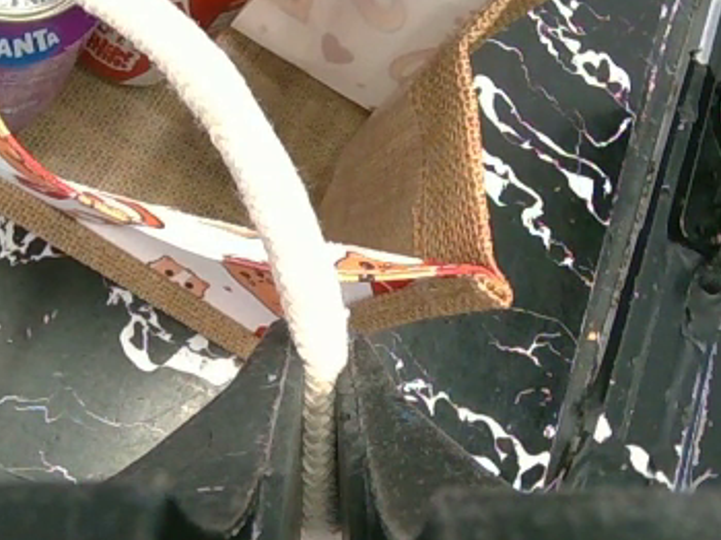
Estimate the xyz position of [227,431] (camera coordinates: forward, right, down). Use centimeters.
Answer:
(9.5, -1.6, 1.9)

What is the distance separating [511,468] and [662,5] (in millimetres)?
312

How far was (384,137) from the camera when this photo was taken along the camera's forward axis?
0.923 feet

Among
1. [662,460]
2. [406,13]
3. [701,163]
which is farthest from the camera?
[701,163]

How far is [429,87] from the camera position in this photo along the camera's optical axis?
23.2 centimetres

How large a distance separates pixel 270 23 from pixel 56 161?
0.106 m

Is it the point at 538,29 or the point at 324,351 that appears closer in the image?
the point at 324,351

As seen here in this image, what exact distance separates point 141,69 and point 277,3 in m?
0.064

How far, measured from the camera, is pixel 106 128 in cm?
31.7

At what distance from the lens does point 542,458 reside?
401mm

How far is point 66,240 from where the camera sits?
294 millimetres

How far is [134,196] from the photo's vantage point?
316mm

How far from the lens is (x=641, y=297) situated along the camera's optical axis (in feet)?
1.502

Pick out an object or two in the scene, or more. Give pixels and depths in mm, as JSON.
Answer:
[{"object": "canvas bag", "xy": [433, 186], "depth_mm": 229}, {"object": "cream handle", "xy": [163, 17], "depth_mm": 104}]

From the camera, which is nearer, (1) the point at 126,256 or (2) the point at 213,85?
(2) the point at 213,85

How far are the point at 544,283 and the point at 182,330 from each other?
0.194 metres

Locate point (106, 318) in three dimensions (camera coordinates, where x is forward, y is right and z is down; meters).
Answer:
(0.308, -0.098, 0.019)

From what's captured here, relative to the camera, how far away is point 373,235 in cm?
26.6
